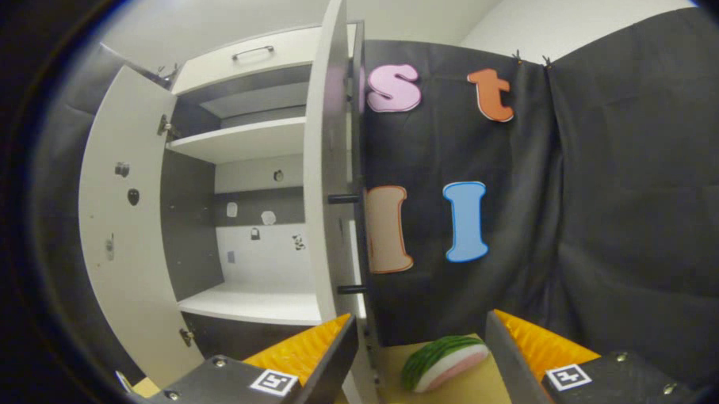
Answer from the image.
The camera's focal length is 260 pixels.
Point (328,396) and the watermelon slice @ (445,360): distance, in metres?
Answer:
Around 0.684 metres.
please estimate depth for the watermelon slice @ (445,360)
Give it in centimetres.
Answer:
Around 56.3 centimetres.
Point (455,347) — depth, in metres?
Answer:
Around 0.613 metres.
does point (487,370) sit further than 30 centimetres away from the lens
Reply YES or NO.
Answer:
YES.
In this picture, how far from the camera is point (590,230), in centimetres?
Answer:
Around 62.4 centimetres.
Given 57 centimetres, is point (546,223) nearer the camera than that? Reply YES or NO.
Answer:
NO.
